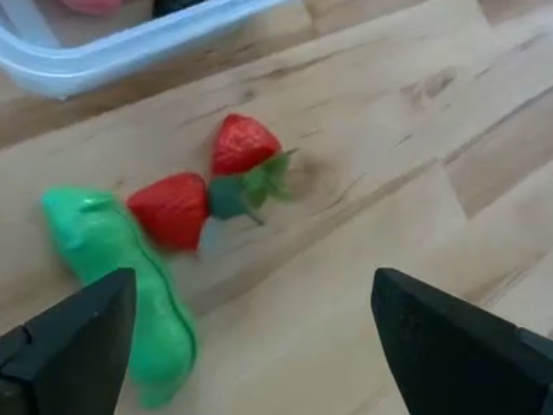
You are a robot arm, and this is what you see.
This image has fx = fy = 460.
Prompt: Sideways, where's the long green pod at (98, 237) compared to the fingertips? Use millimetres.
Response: About 55mm left, I think.

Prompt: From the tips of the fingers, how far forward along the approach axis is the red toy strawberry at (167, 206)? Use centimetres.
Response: Around 7.4cm forward.

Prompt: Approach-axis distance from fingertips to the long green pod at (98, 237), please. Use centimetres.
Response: Roughly 5.6cm ahead of the tips.

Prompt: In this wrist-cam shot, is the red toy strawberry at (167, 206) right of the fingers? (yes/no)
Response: No

